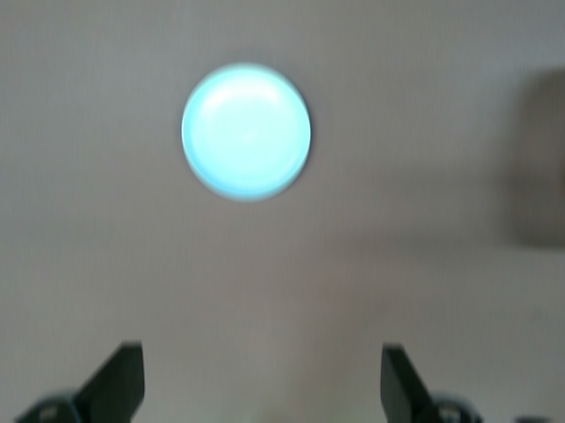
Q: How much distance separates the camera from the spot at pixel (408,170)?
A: 23.0in
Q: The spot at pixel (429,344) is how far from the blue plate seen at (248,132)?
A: 17.2in
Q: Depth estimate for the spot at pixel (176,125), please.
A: 23.6in
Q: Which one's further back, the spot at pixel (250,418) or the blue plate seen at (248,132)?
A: the spot at pixel (250,418)
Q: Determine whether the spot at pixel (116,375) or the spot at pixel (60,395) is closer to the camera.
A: the spot at pixel (116,375)
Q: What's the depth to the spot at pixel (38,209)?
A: 25.5in
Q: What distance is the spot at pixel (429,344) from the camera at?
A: 25.2in
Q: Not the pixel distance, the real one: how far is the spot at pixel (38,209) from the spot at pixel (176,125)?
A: 10.6in
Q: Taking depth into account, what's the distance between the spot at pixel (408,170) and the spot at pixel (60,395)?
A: 27.7in
